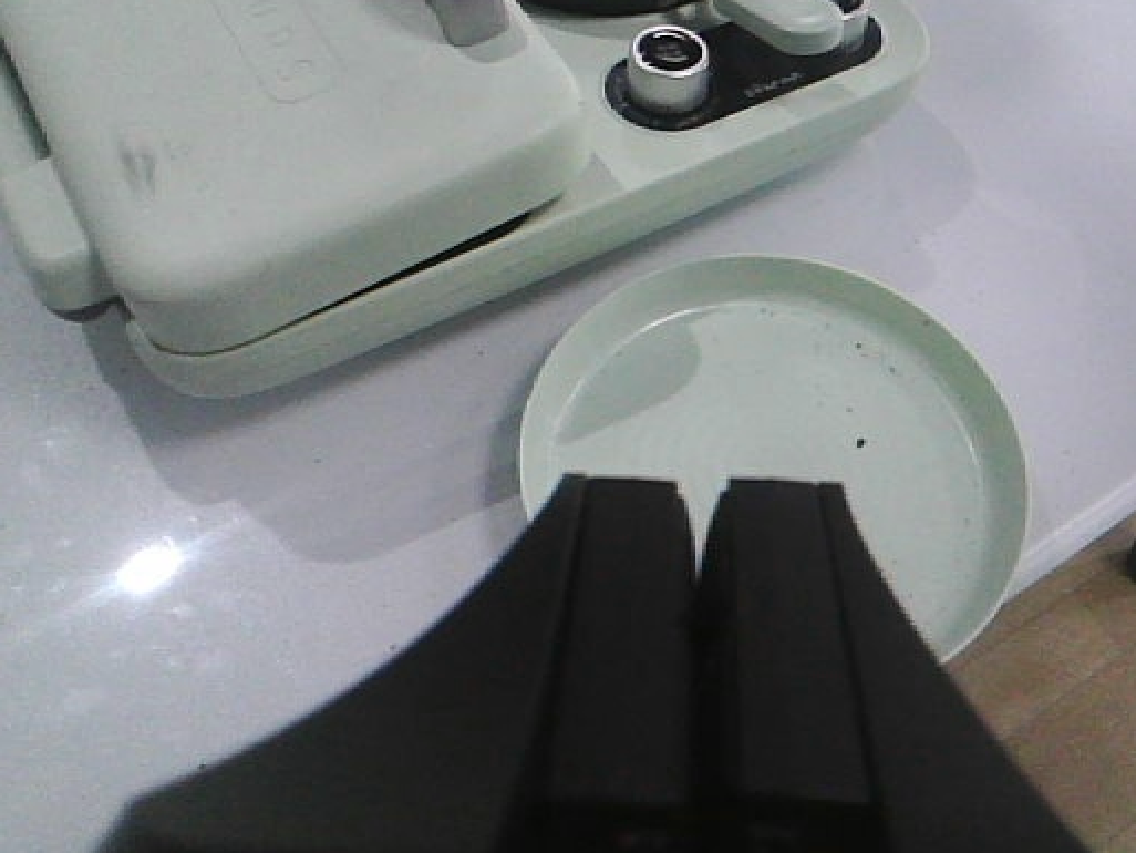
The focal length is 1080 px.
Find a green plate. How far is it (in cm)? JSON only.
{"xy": [714, 371], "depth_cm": 43.3}
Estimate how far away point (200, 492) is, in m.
0.388
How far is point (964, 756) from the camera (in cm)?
7.4
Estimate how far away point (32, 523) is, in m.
0.376
